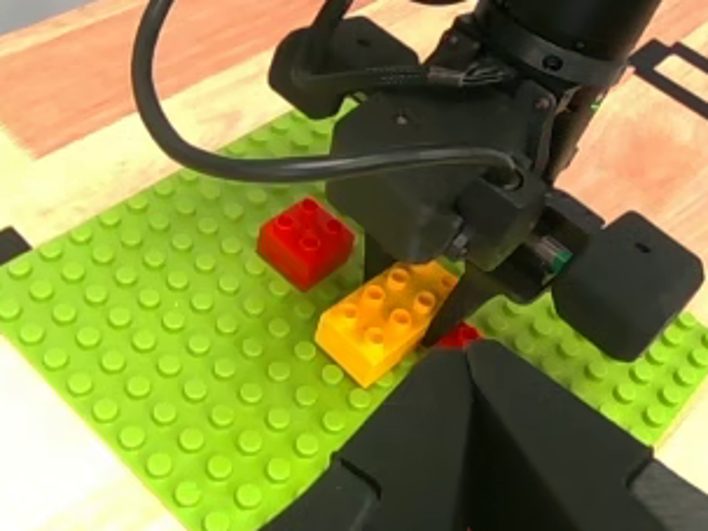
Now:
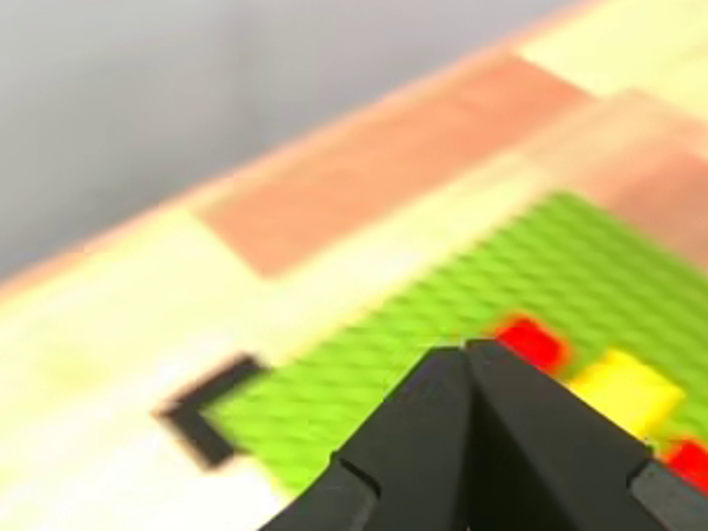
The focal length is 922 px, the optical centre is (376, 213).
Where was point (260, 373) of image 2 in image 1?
[17, 251]
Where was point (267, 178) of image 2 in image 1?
[38, 46]
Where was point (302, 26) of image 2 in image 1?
out of view
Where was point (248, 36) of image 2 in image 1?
out of view
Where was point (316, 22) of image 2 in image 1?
out of view
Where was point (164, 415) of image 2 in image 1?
out of view
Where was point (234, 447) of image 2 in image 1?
out of view
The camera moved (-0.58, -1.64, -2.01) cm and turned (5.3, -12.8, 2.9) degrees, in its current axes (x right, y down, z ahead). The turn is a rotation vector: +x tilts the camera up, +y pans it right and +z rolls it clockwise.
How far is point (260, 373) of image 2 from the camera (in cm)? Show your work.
Match in image 1: (17, 251)
Lens distortion: small
Without the rotation = (17, 251) rotated by (-5.3, 12.8, -2.9) degrees = (241, 345)
Shift in y = 345 - 373 = -28 px
Pixels from centre = 345 - 213 = 132 px
Depth = (focal length × move down - pixels from centre × move ahead) / shift = (922 × (-1.64) - 132 × (-2.01)) / (-28) = (-1512.08 - (-265.32)) / (-28) = -1246.76 / (-28) = 44.5 cm
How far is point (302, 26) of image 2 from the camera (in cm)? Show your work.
Match in image 1: out of view, so can't triangulate
Depth by eye ≈ 123.3 cm
